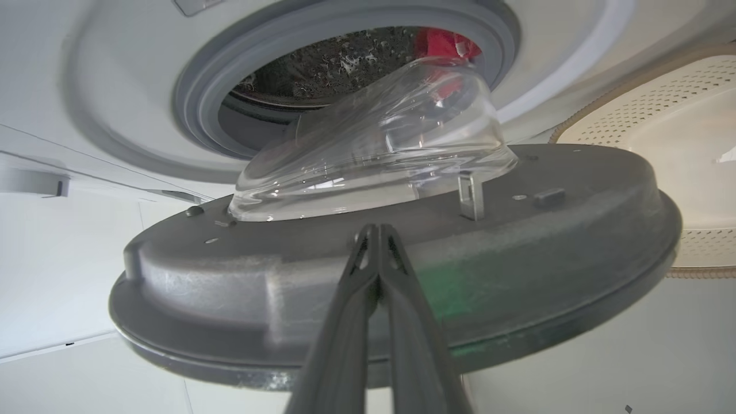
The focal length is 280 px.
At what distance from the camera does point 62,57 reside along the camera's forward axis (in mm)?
152

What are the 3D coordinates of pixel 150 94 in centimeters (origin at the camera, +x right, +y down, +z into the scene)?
(-16.2, -10.0, 20.4)

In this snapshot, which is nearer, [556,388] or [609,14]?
[609,14]

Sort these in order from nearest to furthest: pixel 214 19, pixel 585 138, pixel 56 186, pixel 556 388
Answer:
pixel 214 19 < pixel 56 186 < pixel 585 138 < pixel 556 388

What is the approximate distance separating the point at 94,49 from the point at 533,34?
0.29 meters

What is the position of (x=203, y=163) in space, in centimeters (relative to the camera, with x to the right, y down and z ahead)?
(-20.2, -8.0, 34.4)

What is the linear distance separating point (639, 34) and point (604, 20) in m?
0.05

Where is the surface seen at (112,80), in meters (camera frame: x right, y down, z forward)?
(-0.172, -0.099, 0.181)

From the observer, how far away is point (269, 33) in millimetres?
165

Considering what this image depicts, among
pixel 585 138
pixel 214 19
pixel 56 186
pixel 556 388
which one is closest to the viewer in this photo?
pixel 214 19

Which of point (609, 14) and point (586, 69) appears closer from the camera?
point (609, 14)

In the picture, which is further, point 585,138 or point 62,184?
point 585,138

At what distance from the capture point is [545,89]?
27.7cm

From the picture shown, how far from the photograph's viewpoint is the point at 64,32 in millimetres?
139

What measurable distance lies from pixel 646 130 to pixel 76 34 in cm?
54.1

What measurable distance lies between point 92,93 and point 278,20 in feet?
0.47

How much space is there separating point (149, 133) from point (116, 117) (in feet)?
0.12

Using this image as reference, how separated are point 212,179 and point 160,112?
0.16 m

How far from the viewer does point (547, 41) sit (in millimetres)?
205

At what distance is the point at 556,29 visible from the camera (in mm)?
191

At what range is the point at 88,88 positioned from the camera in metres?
0.18

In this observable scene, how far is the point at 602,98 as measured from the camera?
295 mm

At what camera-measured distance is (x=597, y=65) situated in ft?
0.78
